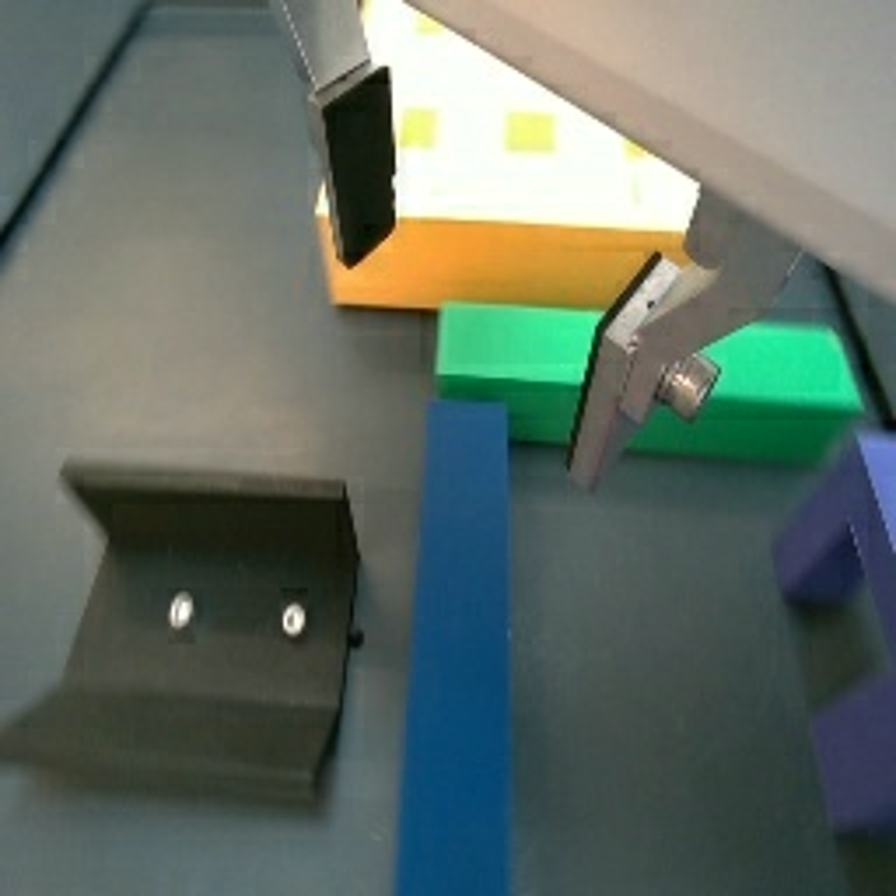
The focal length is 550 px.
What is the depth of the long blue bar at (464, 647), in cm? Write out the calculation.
True span ≈ 3.5 cm
Edges: (414, 647), (509, 647)
Span in the image = 509 - 414 = 95 px
Depth = focal length · true span / span in the image = 550 · 3.5 / 95 = 20.3 cm
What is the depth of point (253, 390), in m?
0.303
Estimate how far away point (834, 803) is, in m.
0.207
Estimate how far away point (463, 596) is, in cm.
21.1
